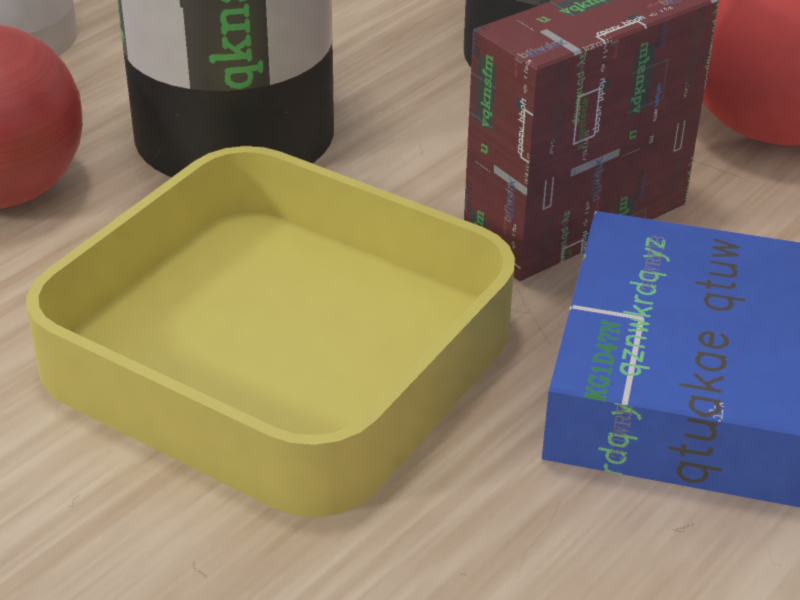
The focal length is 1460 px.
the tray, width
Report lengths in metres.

about 0.124 m

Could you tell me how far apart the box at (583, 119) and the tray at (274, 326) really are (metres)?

about 0.117 m

